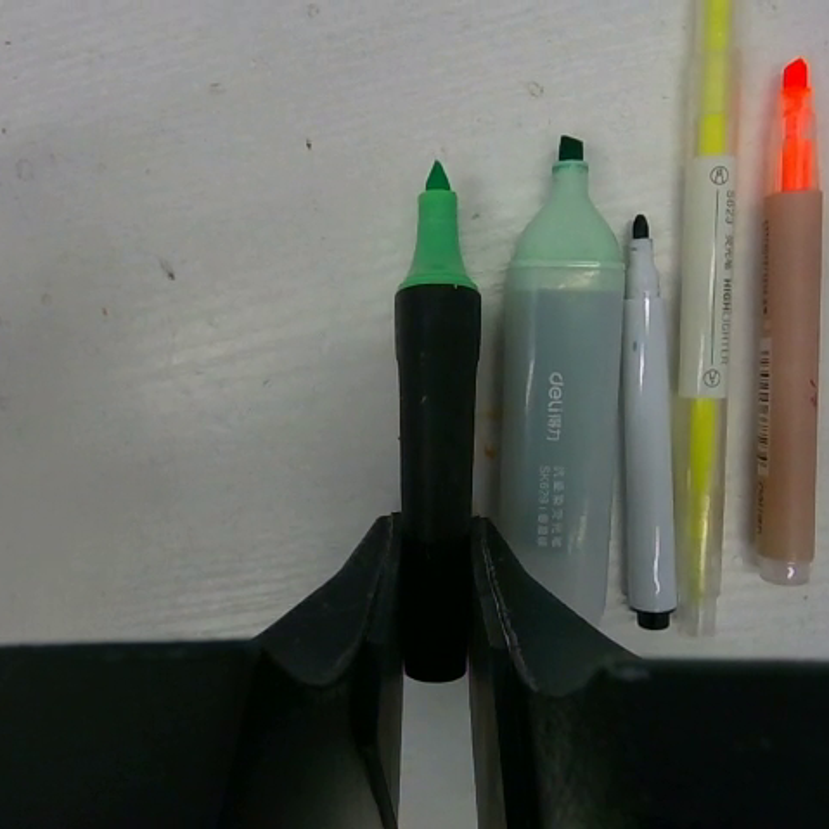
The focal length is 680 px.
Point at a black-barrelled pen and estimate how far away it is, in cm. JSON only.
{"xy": [438, 398], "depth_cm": 12.2}
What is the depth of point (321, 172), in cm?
14.8
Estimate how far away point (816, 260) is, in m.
0.135
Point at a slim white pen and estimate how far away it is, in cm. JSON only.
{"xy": [648, 433], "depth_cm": 13.8}
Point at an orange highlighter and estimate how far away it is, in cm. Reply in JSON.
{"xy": [790, 381], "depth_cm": 13.8}
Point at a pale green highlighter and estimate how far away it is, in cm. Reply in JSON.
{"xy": [563, 416], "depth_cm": 13.8}
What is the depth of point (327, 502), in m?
0.156
